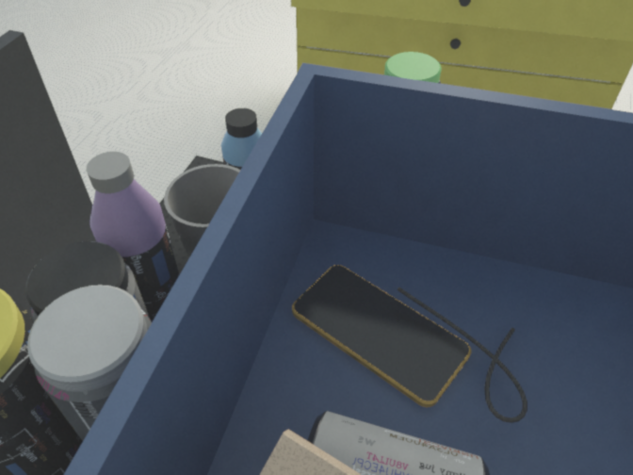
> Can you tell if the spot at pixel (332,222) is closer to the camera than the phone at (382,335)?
no
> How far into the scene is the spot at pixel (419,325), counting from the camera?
48.1 cm
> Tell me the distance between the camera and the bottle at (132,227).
40.1 cm
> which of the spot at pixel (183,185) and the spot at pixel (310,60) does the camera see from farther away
the spot at pixel (310,60)
